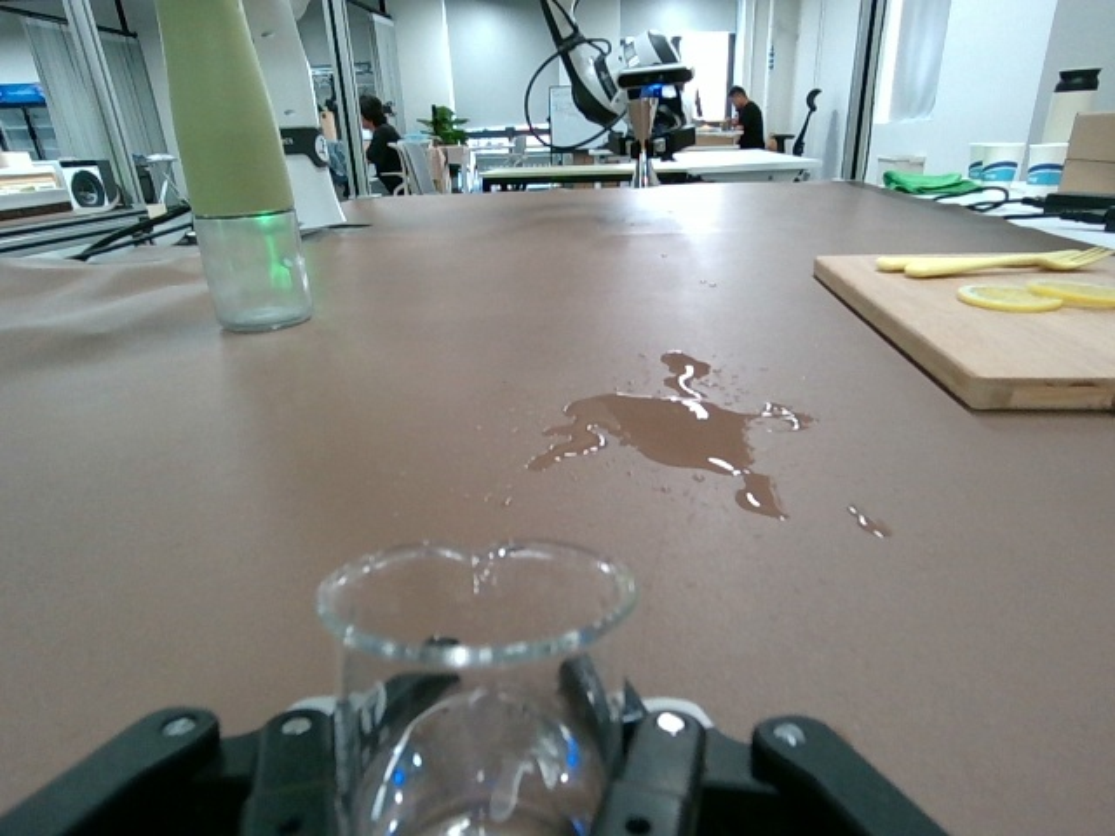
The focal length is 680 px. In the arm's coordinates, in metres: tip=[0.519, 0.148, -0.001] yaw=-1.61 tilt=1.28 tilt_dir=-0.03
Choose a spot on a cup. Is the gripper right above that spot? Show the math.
Cup: at (478, 721)
Where the gripper would land: (520, 690)
Gap right in the picture ≈ -0.004 m
Gap up in the picture ≈ -0.037 m
Picture right, in the arm's axes = (cos(yaw), sin(yaw)) = (cos(-1.61), sin(-1.61)) = (-0.039, -0.999)
Picture up, in the arm's axes = (-sin(yaw), cos(yaw)) = (0.999, -0.039)
Move = gap right × picture right + gap up × picture up = -0.004 × (-0.039, -0.999) + (-0.037) × (0.999, -0.039) = (-0.037, 0.005) m
Target = tip + move = (0.519, 0.148) + (-0.037, 0.005) = (0.482, 0.153) m
Distance to move = √((-0.037)² + 0.005²) = 0.037 m
Lined up (within 0.02 m)? 0.037 ≥ 0.02, so no
